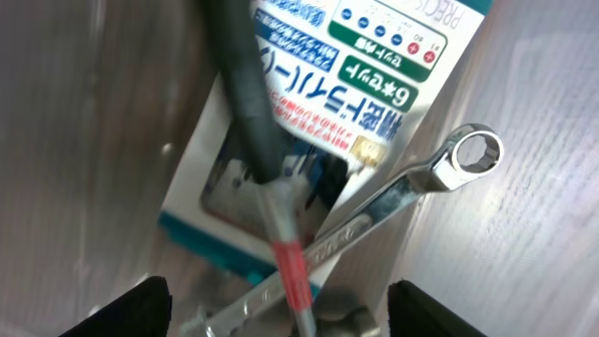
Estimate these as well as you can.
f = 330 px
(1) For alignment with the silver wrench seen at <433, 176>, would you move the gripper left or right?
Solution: Right
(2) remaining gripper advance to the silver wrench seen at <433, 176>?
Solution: Approximately 3.2 centimetres
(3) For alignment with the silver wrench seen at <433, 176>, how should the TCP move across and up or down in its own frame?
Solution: Right: 5.4 centimetres, up: 2.4 centimetres
